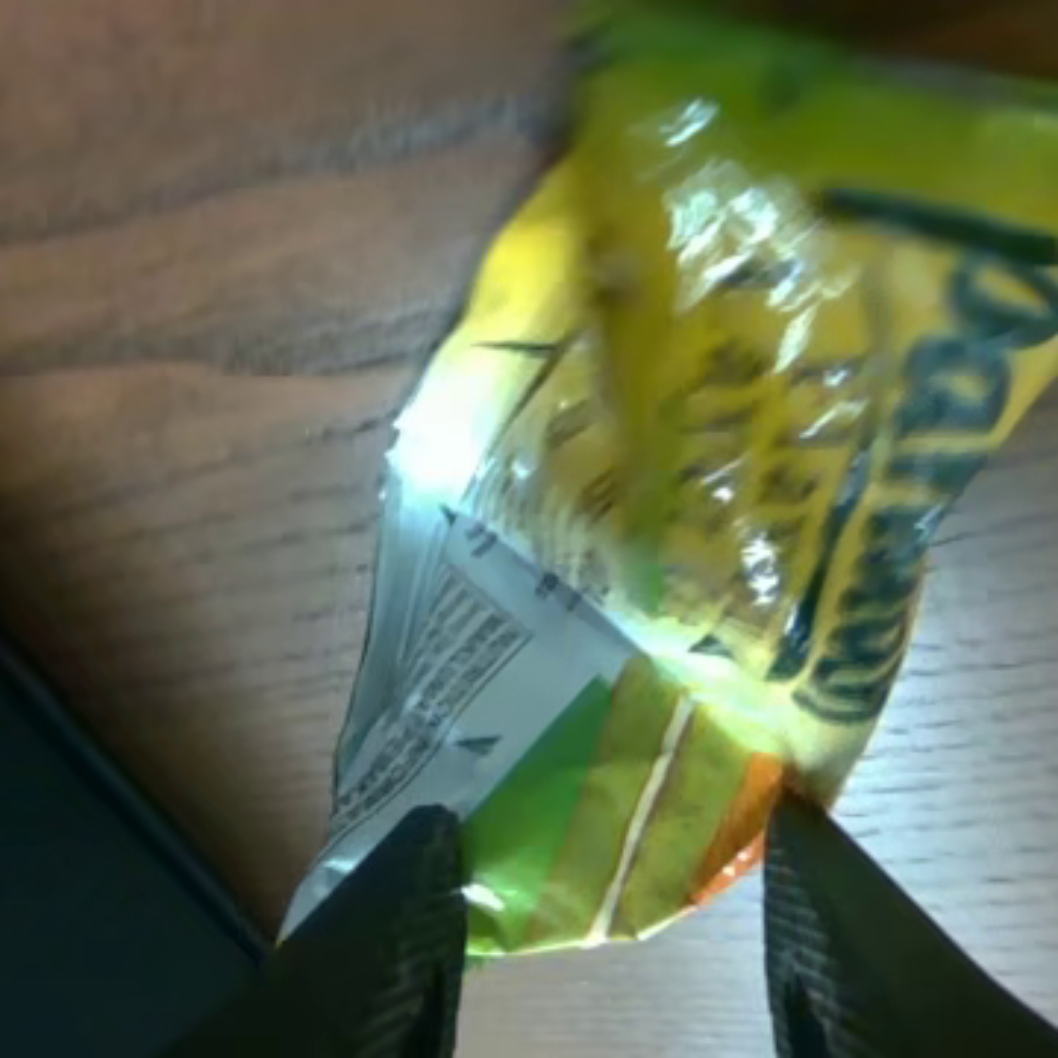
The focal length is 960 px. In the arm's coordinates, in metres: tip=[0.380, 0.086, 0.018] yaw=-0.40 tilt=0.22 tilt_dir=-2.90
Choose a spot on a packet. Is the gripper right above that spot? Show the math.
Packet: pixel (803, 268)
Spot straight below the gripper: (600, 874)
Error right in the image ≈ 0.013 m
Error up in the image ≈ 0.057 m
Image right, in the arm's axes = (cos(yaw), sin(yaw)) = (cos(-0.40), sin(-0.40)) = (0.921, -0.389)
Image up, in the arm's axes = (-sin(yaw), cos(yaw)) = (0.389, 0.921)
Move = error right · image right + error up · image up = 0.013 · (0.921, -0.389) + 0.057 · (0.389, 0.921) = (0.034, 0.047) m
Goal = tip + move = (0.380, 0.086) + (0.034, 0.047) = (0.414, 0.133) m
Distance to move = √(0.034² + 0.047²) = 0.058 m
Lined up (within 0.02 m)? 0.058 ≥ 0.02, so no
